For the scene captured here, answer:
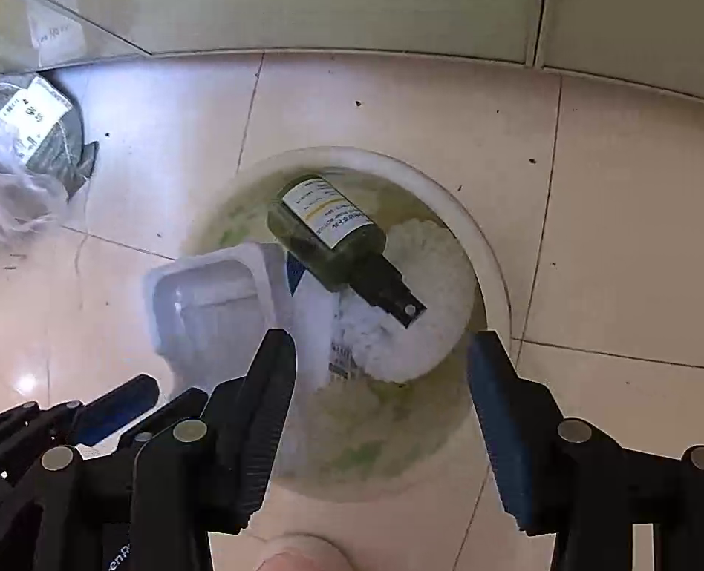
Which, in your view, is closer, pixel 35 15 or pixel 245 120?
pixel 35 15

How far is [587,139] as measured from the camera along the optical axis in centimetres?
28.1

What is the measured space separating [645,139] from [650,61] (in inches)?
3.86

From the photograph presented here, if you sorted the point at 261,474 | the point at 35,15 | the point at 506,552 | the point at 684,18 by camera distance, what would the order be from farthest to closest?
the point at 506,552, the point at 35,15, the point at 684,18, the point at 261,474

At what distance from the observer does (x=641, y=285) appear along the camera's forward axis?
279mm

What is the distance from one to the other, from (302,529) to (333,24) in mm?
447

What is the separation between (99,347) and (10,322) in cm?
21.1

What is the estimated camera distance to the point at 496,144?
0.306m

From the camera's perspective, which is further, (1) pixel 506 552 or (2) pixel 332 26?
(1) pixel 506 552

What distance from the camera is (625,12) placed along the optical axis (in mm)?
146

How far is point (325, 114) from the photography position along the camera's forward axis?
0.350m

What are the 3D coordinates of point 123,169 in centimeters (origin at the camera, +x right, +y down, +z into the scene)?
(-24.6, -11.7, 43.4)

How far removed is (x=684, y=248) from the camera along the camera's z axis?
266mm

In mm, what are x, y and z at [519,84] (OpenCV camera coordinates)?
(120, -143, 289)

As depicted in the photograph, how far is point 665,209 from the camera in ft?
0.882

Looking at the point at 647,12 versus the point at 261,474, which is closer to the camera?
the point at 261,474

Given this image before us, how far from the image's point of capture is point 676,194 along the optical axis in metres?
0.264

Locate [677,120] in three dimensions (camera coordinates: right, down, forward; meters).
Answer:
(0.236, -0.113, 0.253)

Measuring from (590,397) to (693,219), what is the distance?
0.152m

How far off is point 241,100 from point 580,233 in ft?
0.994

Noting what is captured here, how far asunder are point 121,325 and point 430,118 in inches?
14.77

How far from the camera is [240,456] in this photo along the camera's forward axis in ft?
0.248

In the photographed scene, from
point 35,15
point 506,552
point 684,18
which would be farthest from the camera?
point 506,552
